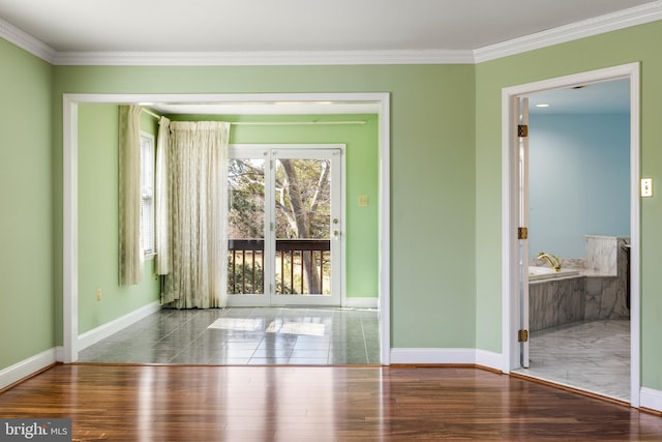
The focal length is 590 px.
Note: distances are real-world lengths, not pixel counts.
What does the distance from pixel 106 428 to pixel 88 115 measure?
9.92 ft

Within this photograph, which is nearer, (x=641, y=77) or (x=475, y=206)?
(x=641, y=77)

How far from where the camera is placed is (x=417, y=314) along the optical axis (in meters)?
4.70

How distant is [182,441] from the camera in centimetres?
310

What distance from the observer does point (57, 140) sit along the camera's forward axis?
467 cm

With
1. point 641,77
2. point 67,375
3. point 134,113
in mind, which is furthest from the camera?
point 134,113

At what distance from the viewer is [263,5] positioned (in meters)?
3.61

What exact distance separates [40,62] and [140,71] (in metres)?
0.73

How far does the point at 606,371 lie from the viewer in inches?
178

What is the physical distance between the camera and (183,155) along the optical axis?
7.38 meters

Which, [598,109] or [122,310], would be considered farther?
[598,109]

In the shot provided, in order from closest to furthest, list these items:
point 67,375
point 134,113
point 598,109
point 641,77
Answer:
point 641,77 → point 67,375 → point 134,113 → point 598,109

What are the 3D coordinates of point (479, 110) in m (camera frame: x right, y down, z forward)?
(1.18, -0.88, 4.66)

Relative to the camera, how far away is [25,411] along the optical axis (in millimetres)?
3549

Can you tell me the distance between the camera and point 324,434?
10.5 feet

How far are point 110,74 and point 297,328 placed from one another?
3.05 m

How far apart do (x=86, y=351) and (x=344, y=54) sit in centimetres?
336

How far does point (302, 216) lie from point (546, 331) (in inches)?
127

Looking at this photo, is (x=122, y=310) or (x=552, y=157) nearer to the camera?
(x=122, y=310)

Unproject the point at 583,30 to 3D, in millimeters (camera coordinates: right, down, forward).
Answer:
(1718, -1293, 3980)

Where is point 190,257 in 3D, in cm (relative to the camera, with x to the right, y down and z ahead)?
(-176, 45, 734)

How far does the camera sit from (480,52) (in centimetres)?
459

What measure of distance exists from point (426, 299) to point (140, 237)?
311cm
